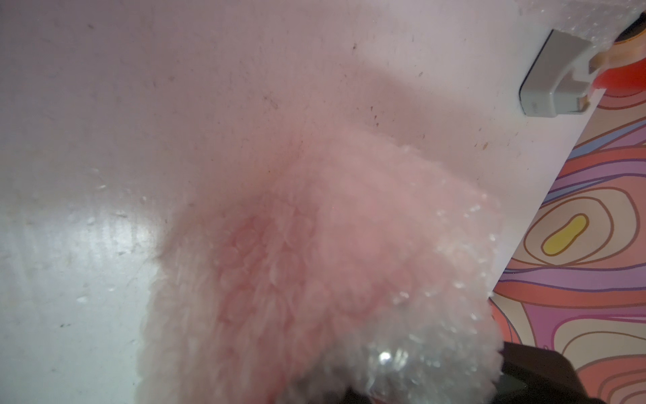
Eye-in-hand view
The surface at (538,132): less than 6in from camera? No.
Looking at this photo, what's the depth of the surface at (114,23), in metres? 0.070
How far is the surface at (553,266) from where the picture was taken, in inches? 17.6
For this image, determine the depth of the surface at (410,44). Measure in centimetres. 13.1
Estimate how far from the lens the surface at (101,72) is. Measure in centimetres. 7.3
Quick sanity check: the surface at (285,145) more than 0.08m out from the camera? Yes.
